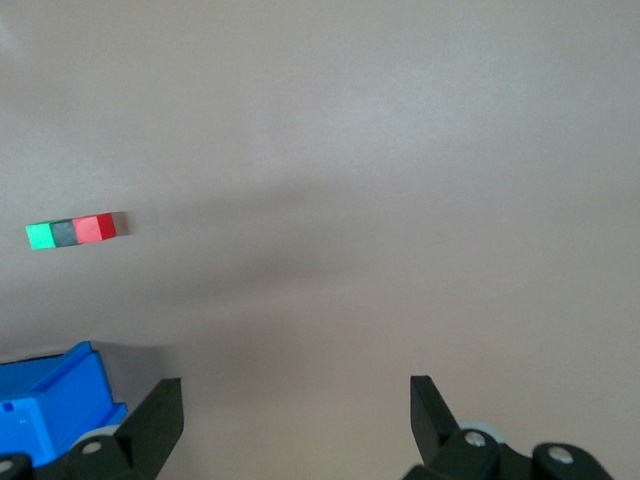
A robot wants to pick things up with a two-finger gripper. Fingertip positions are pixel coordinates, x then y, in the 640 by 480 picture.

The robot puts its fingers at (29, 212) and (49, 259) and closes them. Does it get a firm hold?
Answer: No

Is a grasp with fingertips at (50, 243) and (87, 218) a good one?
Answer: No

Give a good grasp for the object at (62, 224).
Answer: [[72, 211], [83, 248]]

